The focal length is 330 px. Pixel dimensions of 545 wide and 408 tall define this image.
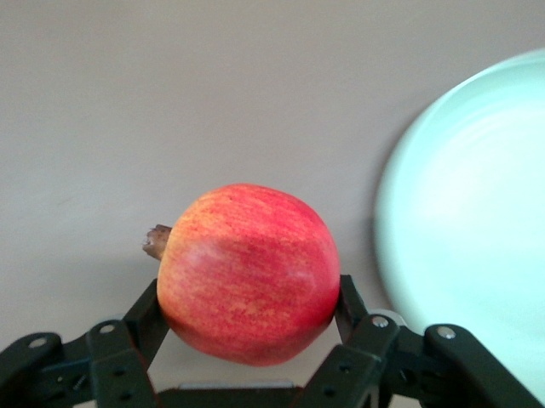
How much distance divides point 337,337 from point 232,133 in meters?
0.193

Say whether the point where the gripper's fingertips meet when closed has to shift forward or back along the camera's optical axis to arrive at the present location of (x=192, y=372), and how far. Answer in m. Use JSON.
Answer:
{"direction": "forward", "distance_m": 0.079}

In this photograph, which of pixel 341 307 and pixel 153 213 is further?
pixel 153 213

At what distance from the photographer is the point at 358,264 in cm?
24.4

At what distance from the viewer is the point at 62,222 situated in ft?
0.933

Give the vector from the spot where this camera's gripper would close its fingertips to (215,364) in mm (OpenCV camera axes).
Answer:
(-33, 57, 78)

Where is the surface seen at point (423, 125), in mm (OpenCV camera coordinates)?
(109, -58, 239)

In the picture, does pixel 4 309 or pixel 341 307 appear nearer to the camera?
pixel 341 307

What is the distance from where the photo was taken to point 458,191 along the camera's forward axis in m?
0.240

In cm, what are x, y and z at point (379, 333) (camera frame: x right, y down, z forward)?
(3.2, 3.9, 10.0)

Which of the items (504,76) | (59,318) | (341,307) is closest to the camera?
(341,307)

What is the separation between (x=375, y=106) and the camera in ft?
0.875

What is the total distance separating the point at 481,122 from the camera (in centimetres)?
24.2

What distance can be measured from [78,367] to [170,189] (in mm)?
192

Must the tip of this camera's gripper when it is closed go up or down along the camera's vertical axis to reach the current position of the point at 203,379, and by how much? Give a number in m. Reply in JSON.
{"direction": "down", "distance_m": 0.071}

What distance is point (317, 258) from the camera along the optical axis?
122 mm

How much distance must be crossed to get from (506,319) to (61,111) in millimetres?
403

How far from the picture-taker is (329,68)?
278 millimetres

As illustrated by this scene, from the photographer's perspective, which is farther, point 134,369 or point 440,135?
point 440,135

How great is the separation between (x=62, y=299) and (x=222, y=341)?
22.5 cm

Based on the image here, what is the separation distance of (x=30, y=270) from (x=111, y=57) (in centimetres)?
20.7

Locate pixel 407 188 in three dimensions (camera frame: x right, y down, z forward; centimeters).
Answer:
(9.7, -1.2, 23.9)

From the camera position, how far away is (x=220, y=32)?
30.0 centimetres

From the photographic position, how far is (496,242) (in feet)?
0.760

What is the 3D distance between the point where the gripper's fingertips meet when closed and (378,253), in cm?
11.8

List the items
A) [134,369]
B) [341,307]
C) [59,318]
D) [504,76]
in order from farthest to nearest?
1. [59,318]
2. [504,76]
3. [341,307]
4. [134,369]

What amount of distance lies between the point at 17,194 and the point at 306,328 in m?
0.307
